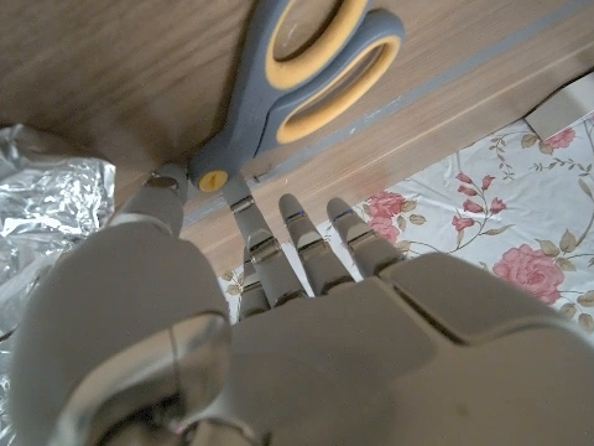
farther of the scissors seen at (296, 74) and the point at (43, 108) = The scissors seen at (296, 74)
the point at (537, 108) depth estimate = 18.6 in
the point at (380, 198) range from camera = 18.9 in
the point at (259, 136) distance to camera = 5.5 in
